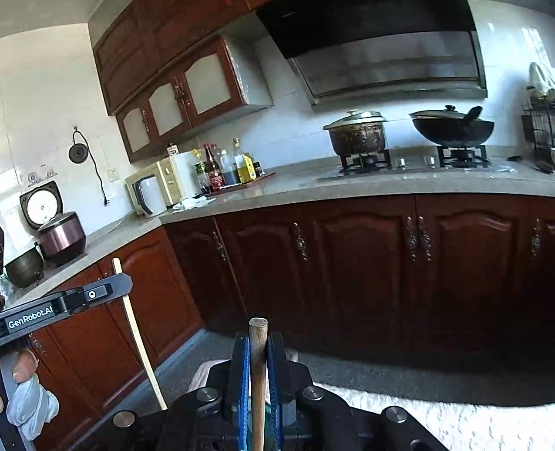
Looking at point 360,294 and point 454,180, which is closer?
point 454,180

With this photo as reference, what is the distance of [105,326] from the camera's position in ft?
3.22

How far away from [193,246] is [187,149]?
84.5 centimetres

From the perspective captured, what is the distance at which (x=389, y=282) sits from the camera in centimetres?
85.8

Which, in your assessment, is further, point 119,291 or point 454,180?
point 454,180

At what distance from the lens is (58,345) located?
76.8cm

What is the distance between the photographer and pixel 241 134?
5.073ft

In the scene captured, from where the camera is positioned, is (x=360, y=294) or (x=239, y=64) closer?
(x=360, y=294)

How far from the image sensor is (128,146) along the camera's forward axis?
164.9 cm

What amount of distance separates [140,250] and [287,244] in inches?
28.78

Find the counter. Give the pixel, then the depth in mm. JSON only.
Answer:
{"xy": [293, 186], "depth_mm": 945}

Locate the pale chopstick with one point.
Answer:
(138,335)

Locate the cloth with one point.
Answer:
[467,435]

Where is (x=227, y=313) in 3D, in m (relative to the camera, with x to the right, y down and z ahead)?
(-0.264, 0.462, 1.352)

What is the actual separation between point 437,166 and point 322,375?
3.152ft

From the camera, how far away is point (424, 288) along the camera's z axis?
79.3 centimetres

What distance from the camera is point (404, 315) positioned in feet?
2.83

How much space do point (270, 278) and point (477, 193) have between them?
856 millimetres

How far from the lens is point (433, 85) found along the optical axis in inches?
37.01

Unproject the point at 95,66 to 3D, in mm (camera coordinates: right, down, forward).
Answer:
(-1285, -1282, 1413)
